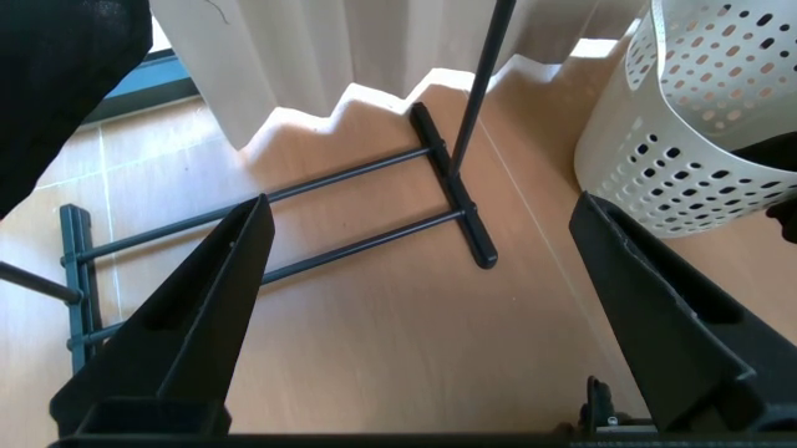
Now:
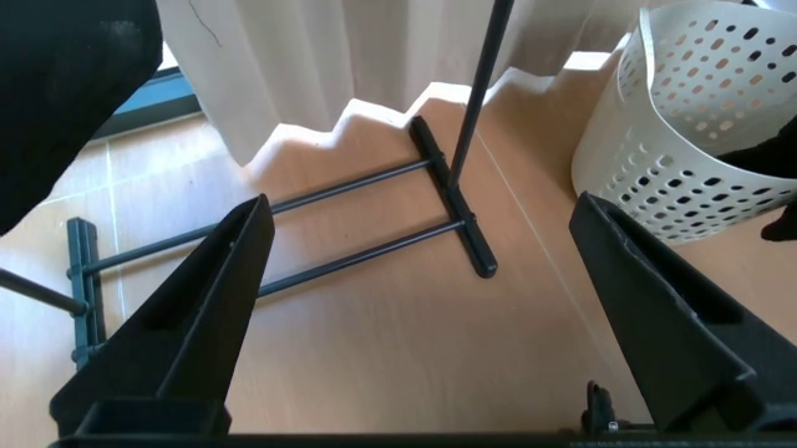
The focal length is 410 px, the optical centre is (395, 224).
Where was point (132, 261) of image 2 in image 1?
[127, 249]
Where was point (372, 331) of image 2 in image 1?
[371, 322]
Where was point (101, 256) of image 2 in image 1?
[95, 244]
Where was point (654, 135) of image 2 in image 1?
[662, 125]
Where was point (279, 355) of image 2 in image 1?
[276, 345]
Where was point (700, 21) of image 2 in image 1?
[712, 6]
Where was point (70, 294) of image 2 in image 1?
[64, 282]
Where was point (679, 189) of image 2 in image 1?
[685, 182]
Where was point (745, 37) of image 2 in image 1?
[758, 24]
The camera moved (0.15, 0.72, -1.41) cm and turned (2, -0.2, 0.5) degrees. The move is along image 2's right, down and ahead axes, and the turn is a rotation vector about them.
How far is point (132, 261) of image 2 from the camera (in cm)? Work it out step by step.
In image 1: (127, 249)
Lens distortion: small
Corrected for the turn = (127, 249) rotated by (-2, 0.2, -0.5) degrees = (129, 266)
Parallax in y = 266 − 261 = 5 px, too small to triangulate
Depth by eye ≈ 83.4 cm
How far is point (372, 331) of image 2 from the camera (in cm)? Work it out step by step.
In image 1: (371, 322)
Lens distortion: small
Corrected for the turn = (371, 322) rotated by (-2, 0.2, -0.5) degrees = (373, 337)
Parallax in y = 337 − 331 = 6 px, too small to triangulate
Depth by eye ≈ 77.7 cm
